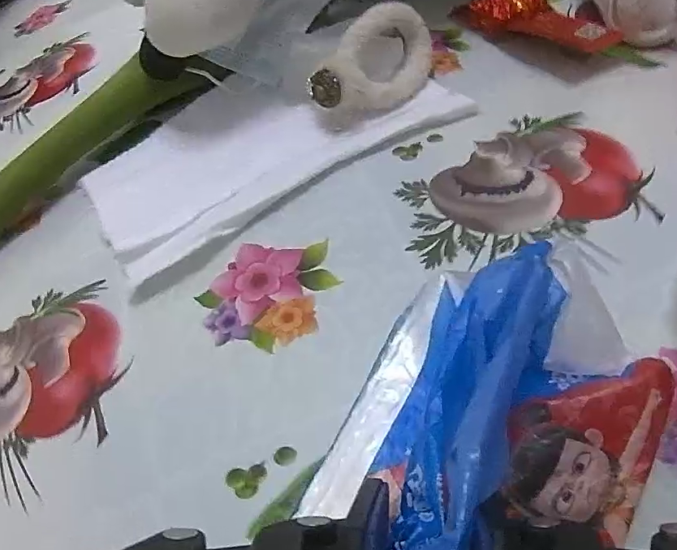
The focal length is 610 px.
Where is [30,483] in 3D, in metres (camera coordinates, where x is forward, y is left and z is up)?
(0.213, 0.128, -0.079)

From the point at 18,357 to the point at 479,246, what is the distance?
0.213 m

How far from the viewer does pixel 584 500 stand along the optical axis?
15.4cm

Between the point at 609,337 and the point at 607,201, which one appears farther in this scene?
the point at 607,201

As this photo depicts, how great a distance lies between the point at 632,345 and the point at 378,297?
0.101 meters

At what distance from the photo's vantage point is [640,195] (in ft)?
0.837

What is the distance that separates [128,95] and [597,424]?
0.293 meters

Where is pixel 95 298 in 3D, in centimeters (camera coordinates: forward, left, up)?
(26.6, 11.3, -0.8)

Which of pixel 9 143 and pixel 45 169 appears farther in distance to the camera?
pixel 9 143

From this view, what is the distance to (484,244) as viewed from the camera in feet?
0.822

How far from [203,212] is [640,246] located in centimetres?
19.8

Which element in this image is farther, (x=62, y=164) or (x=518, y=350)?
(x=62, y=164)

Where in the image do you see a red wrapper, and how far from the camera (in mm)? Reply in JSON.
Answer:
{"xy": [536, 10], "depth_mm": 343}

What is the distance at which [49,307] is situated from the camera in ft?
0.878

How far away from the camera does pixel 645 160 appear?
0.269 meters

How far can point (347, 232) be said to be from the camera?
0.870ft

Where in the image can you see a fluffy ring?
(382, 59)

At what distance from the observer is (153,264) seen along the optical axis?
268 mm

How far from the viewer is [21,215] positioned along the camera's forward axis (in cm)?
31.3
